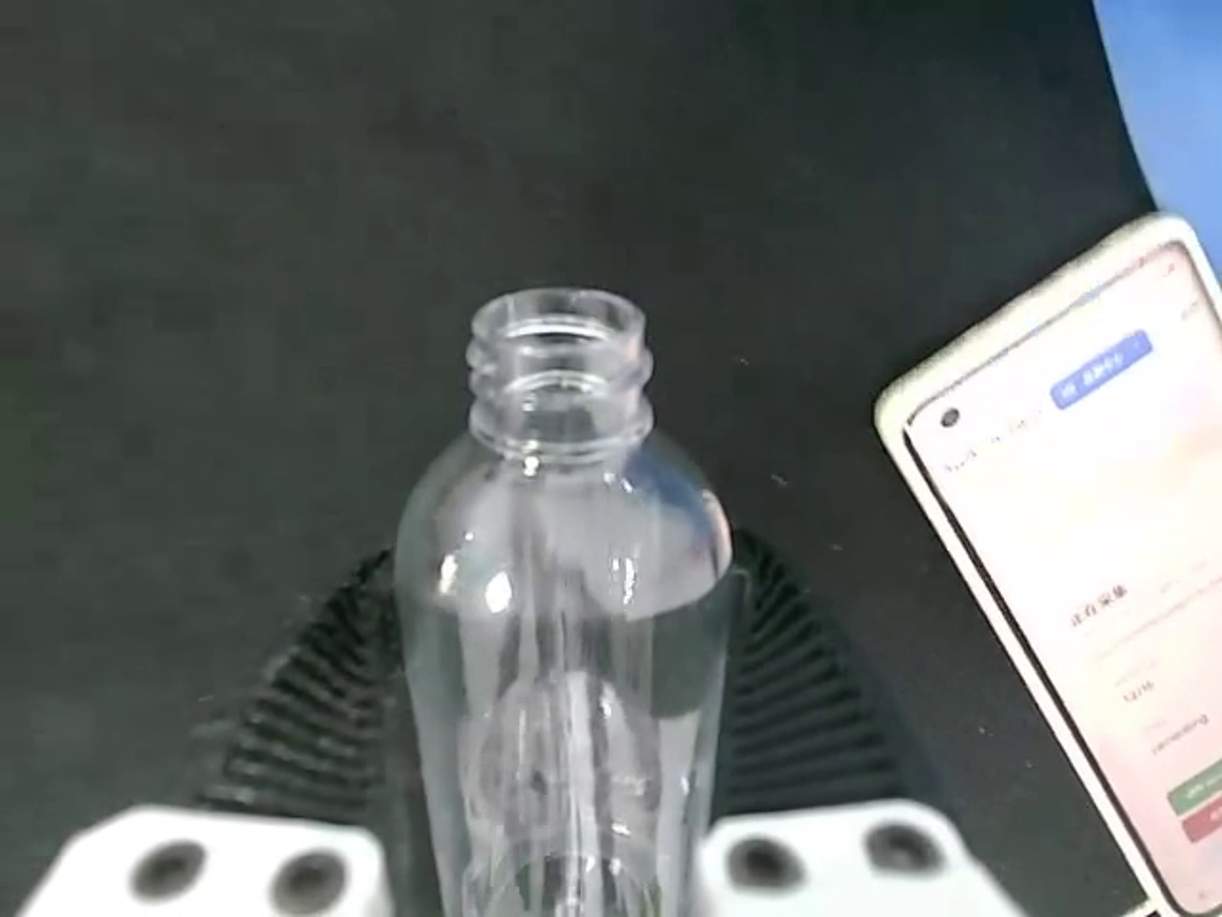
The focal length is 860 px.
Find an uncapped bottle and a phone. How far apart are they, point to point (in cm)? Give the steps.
Uncapped bottle: at (566, 648), depth ~ 11.3 cm
Phone: at (1070, 572), depth ~ 19.2 cm
Difference across the image ~ 10.8 cm
Depth difference = 19.2 - 11.3 = 7.9 cm
Distance = sqrt(difference across the image**2 + depth difference**2) = sqrt(10.8**2 + 7.9**2) = 13.4 cm
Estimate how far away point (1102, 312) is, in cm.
18.1
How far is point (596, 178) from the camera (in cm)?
17.3
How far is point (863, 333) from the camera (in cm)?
18.2
